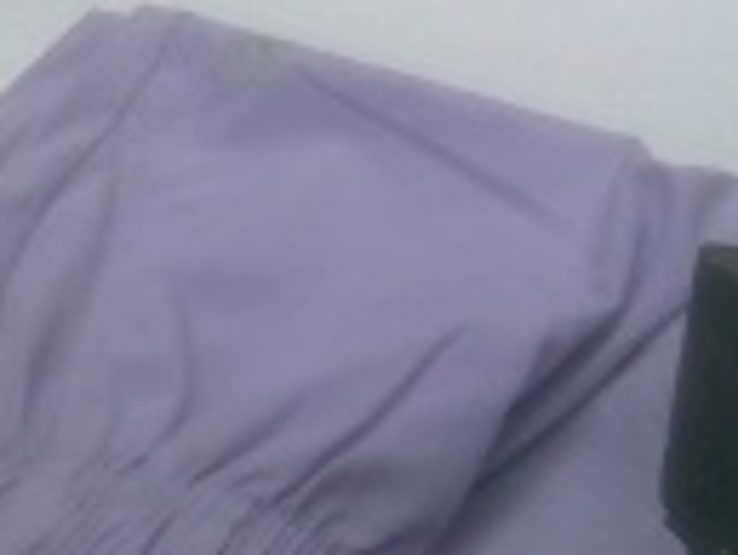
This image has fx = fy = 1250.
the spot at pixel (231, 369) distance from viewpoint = 0.267 meters
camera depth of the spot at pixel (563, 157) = 0.300 meters
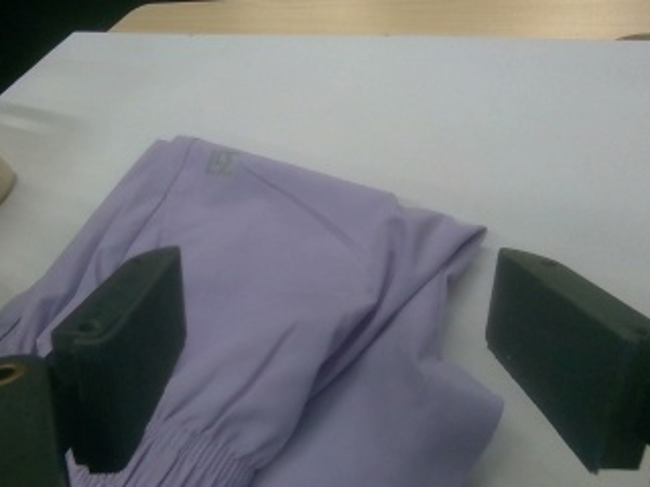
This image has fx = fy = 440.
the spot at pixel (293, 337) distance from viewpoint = 0.159 meters
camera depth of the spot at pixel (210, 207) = 0.248 meters
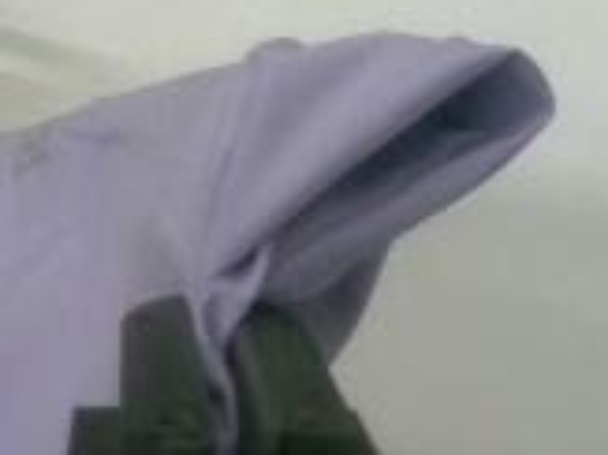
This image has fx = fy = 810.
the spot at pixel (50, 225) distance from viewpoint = 0.151 meters
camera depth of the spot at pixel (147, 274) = 0.125 meters
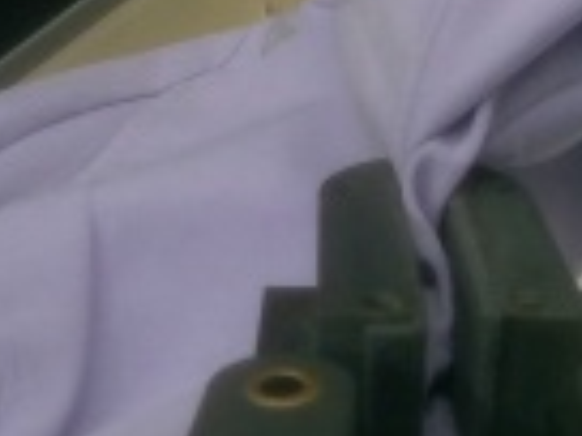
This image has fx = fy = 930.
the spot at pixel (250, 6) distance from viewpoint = 0.435 meters
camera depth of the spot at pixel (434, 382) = 0.086 meters
